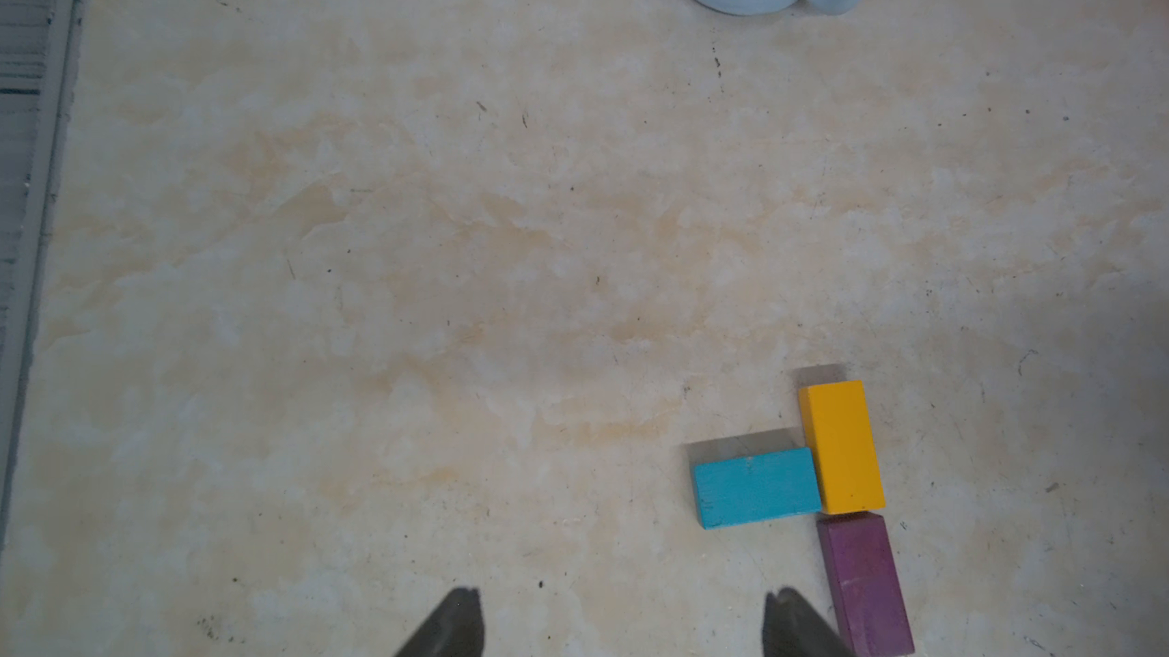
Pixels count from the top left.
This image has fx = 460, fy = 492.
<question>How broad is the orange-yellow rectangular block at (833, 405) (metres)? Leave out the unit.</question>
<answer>0.030</answer>
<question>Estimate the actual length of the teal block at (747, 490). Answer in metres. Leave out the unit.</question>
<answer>0.059</answer>
